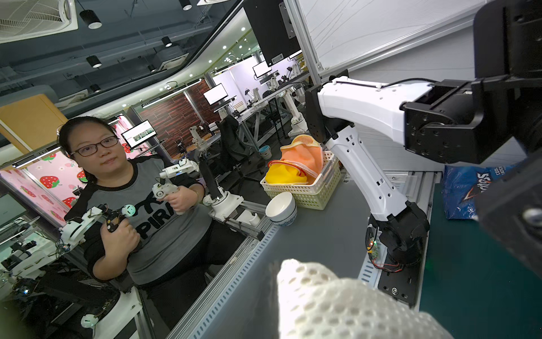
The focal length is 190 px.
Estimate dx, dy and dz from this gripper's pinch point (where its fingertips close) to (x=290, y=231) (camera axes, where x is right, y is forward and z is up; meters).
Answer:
(0.048, 0.604, -0.177)

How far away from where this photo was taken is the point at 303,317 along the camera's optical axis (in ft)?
0.200

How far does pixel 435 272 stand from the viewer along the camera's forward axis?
0.415m

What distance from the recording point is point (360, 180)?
38.4 cm

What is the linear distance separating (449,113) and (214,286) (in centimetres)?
73.3

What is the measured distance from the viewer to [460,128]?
0.585 feet

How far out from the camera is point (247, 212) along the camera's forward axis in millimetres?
895

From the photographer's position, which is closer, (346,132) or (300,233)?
(346,132)

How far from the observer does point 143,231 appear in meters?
0.788

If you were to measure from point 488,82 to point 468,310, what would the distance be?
0.405 metres

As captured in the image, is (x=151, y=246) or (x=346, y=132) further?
(x=151, y=246)

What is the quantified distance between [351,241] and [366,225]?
0.217 ft

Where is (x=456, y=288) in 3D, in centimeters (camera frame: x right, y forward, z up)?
(35.5, 37.9, -23.2)

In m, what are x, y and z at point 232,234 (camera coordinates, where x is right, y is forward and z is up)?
(-0.204, 0.857, -0.294)

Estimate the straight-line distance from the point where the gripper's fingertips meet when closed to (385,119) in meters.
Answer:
0.243

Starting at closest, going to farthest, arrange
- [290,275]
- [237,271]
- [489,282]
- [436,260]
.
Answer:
[290,275]
[489,282]
[436,260]
[237,271]

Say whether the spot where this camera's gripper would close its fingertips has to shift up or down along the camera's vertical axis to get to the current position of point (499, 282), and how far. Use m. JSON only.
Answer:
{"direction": "down", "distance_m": 0.159}

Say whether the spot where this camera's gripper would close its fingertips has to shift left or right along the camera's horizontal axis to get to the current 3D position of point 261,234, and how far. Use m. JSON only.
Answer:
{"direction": "left", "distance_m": 0.063}

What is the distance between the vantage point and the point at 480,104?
168 millimetres

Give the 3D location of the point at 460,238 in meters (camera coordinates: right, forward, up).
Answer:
(0.429, 0.447, -0.162)

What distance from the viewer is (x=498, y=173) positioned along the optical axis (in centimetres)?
50.5

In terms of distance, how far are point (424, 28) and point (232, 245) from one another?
895 millimetres

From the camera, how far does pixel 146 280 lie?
794 millimetres

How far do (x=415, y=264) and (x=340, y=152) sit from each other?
30.4 cm

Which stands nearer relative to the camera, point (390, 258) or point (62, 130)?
point (390, 258)

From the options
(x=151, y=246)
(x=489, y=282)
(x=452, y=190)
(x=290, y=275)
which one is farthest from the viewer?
(x=151, y=246)

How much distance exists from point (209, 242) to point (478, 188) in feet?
3.215
